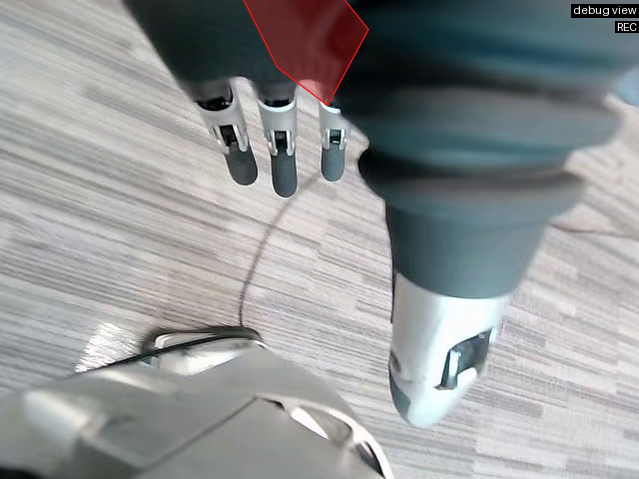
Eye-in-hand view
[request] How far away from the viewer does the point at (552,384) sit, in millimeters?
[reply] 780
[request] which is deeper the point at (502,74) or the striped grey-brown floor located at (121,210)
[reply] striped grey-brown floor located at (121,210)
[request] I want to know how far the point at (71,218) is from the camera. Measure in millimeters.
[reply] 513
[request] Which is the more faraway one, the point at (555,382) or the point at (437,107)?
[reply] point at (555,382)
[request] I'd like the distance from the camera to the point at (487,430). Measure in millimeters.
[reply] 708
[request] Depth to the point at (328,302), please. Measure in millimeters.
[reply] 625
